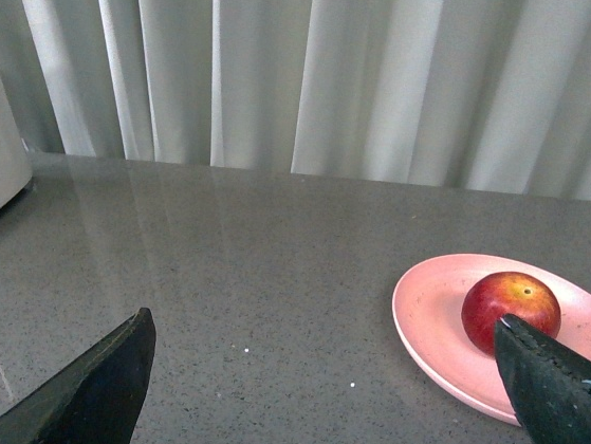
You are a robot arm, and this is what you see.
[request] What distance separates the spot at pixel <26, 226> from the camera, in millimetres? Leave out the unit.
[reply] 592
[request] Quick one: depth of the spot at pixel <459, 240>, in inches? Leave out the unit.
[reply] 22.8
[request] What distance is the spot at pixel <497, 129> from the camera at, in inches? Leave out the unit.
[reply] 26.3
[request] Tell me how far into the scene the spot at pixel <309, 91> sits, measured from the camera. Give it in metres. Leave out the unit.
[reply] 0.664
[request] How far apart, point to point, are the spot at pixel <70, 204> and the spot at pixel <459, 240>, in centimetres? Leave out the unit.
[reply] 58.5
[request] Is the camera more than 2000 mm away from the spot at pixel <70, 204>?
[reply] no
